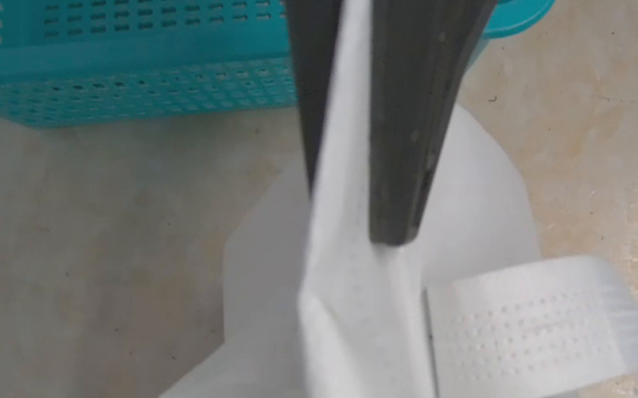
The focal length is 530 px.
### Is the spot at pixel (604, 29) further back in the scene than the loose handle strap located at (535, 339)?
yes

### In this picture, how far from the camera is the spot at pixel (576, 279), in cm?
9.8 cm

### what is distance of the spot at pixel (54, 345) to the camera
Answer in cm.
33.6 cm

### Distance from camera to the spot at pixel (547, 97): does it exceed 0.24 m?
yes

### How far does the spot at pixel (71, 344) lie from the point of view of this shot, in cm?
33.4 cm

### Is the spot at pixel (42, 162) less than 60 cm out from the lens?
yes

